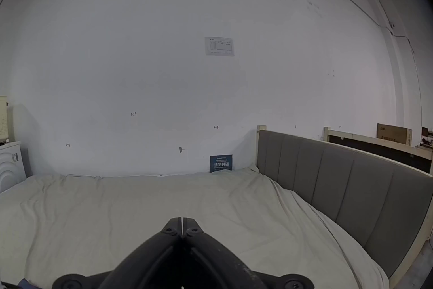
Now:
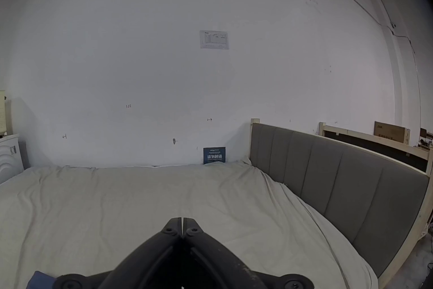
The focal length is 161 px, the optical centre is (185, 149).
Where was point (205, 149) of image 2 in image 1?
[212, 157]
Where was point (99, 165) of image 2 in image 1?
[104, 174]
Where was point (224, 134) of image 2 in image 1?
[230, 141]
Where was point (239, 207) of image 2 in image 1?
[251, 216]
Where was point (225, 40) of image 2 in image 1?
[230, 46]
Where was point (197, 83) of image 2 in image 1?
[203, 90]
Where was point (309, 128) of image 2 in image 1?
[314, 133]
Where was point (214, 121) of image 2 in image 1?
[220, 128]
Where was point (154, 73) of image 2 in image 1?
[160, 80]
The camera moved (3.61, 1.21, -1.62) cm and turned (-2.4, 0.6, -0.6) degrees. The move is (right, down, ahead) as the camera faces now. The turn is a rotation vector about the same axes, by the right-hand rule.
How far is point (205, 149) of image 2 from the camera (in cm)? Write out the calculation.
Same point in image 1: (212, 157)
Lens distortion: small
Corrected for the turn = (212, 157) rotated by (2.4, -0.6, 0.6) degrees = (210, 151)
Parallax in x = 210 - 205 = 5 px, too small to triangulate
Depth ≈ 122.9 cm
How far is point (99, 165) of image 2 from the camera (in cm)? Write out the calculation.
Same point in image 1: (104, 174)
Lens distortion: too large to triangulate
Depth ≈ 121.6 cm
